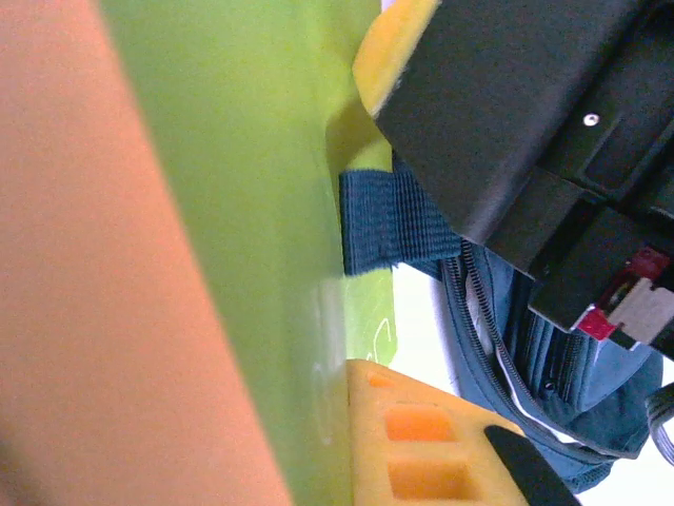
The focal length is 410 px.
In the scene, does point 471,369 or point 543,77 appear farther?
point 471,369

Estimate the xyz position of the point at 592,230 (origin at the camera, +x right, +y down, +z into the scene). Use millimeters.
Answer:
(46, -4, 72)

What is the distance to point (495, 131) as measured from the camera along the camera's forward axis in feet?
0.255

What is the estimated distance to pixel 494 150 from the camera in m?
0.078

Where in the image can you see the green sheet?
[274,212]

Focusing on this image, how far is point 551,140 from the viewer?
0.253 ft

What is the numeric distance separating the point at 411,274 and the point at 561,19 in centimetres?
11.8

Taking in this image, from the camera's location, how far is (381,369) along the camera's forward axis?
0.083 metres

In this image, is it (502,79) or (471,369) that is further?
(471,369)

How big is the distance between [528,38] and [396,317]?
12.4cm

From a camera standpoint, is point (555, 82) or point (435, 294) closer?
point (555, 82)

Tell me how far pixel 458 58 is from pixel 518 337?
184 mm

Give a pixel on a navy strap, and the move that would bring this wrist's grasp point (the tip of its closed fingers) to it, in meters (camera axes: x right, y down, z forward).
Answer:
[395,221], offset (0.017, -0.039, 0.027)

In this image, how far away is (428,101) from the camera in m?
0.085

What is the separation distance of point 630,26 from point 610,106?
0.013 meters

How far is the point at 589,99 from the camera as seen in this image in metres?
0.074

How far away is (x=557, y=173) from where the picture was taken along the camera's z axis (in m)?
0.077

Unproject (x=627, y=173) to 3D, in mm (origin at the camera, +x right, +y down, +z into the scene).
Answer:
(52, -14, 72)

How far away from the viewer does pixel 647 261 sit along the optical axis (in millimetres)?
70
